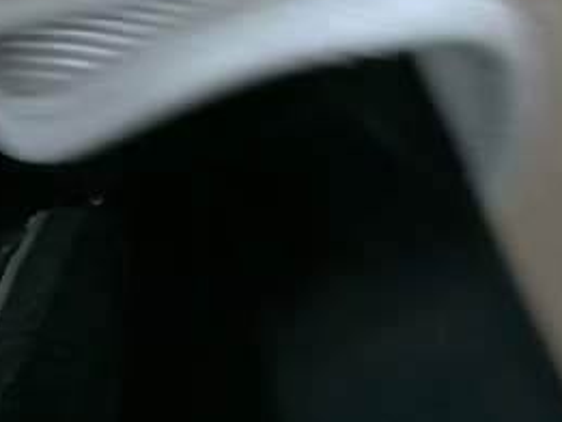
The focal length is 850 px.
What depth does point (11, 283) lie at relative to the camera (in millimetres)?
71

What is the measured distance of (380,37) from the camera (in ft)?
0.274

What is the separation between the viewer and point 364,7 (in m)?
0.086

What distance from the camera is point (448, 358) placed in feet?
0.336

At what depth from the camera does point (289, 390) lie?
9.8 centimetres

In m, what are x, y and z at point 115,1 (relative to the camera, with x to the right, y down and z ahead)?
(-0.016, -0.020, 0.081)

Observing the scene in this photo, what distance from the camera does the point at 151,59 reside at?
80mm

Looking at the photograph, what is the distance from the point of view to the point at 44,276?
0.073m

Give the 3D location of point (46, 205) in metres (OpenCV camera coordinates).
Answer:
(-0.026, -0.001, 0.095)

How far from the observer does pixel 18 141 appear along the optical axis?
3.09 inches

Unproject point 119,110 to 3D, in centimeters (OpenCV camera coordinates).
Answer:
(-1.5, -0.9, 7.9)

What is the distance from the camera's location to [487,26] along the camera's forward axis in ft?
0.282
